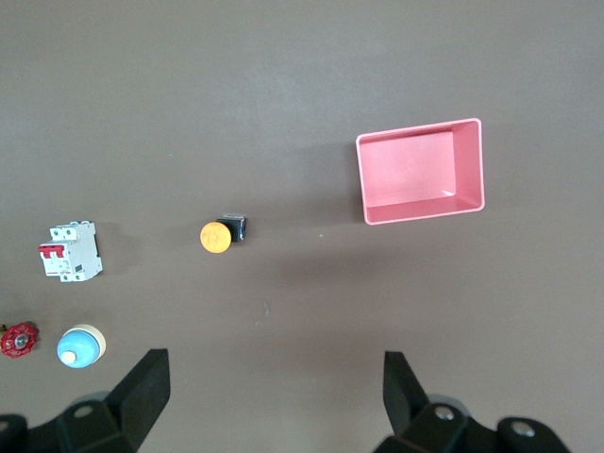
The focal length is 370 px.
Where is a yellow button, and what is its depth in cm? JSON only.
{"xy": [214, 236], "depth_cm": 41.4}
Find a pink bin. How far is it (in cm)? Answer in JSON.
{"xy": [422, 170], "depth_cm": 49.6}
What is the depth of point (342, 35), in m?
0.465
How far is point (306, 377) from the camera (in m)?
0.569
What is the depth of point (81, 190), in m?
0.519
